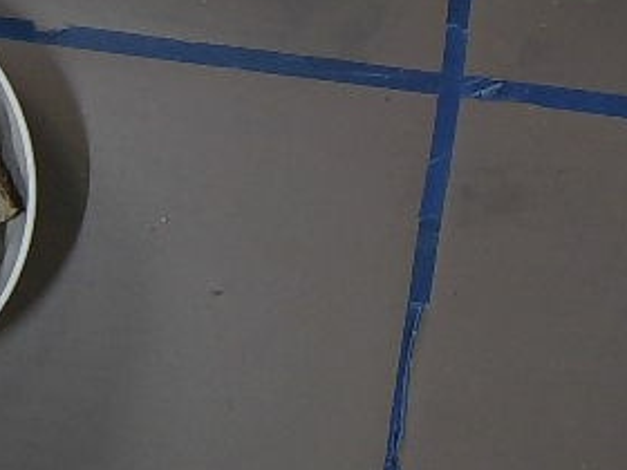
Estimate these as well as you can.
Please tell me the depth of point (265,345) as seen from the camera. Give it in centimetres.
About 49.0 cm from the camera.
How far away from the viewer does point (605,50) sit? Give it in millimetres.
Estimated at 450 mm.
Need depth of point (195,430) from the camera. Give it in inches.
That's 19.7 in.
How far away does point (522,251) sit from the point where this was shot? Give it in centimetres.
About 47.0 cm from the camera.
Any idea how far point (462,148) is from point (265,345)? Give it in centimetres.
~12.9 cm
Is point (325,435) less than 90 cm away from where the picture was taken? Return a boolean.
True
